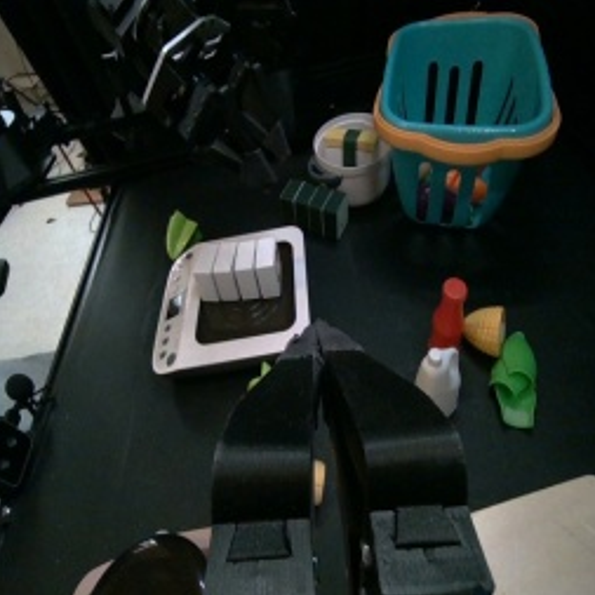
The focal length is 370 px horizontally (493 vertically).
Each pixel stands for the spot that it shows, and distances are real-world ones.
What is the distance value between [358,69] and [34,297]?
2160 mm

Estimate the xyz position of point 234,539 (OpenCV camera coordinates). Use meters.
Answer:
(-0.012, 0.034, 0.069)

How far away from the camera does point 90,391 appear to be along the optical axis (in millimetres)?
446

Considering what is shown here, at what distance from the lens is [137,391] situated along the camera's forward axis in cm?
43.5

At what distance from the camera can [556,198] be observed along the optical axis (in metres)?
0.525

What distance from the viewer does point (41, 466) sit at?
39.7cm

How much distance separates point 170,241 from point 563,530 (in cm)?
50.8

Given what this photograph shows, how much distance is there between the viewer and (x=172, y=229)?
1.798 ft

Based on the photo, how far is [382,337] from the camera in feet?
1.406

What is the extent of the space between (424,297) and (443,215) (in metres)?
0.098

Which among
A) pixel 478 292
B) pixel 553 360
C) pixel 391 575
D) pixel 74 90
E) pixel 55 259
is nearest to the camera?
pixel 391 575

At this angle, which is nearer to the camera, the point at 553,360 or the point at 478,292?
the point at 553,360

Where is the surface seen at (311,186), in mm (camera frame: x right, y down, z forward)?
(21, -121, 542)

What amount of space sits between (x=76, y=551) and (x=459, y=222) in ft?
1.689

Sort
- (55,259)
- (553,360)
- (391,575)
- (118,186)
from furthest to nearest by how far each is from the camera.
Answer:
(55,259) → (118,186) → (553,360) → (391,575)

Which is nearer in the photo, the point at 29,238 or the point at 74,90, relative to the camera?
the point at 74,90

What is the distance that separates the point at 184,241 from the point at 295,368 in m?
0.473

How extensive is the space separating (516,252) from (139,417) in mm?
487

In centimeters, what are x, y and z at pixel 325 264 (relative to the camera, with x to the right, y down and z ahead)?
(3.9, -3.4, 51.2)

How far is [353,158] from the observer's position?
0.542 metres

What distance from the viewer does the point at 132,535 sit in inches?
13.47

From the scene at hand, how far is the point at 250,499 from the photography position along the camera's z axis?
7.0cm

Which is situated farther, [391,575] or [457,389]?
[457,389]
